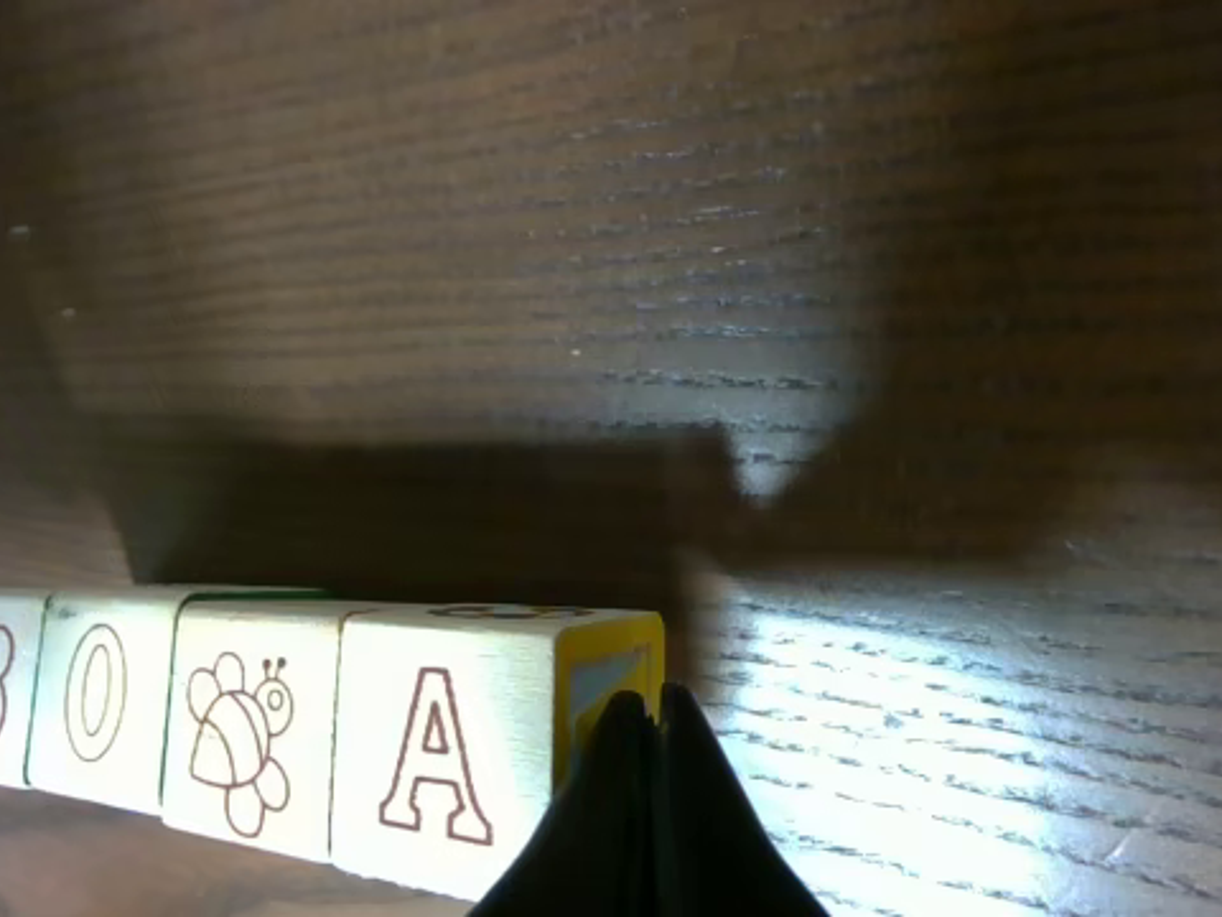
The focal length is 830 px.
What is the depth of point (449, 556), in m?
0.131
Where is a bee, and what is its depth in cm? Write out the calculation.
Pixel: (243, 717)
Endpoints: (240, 661), (240, 834)
Apparent size = 834 - 661 = 173 px
True size ~ 2.2 cm
Distance = focal length * true size / apparent size = 830 * 2.2 / 173 = 10.6 cm
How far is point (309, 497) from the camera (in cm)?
14.0
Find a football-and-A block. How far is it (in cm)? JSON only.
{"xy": [350, 734], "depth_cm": 9.8}
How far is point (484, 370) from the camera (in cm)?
11.9
